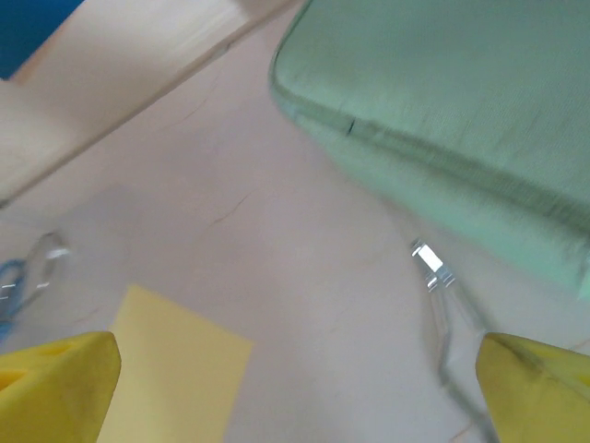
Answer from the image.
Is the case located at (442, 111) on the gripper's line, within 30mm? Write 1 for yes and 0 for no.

0

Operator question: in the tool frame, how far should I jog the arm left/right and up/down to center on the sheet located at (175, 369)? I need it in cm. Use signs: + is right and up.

[-10.9, -19.2]

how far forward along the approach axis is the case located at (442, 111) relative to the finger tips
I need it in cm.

8.7

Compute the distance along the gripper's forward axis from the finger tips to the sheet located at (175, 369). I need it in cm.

16.0

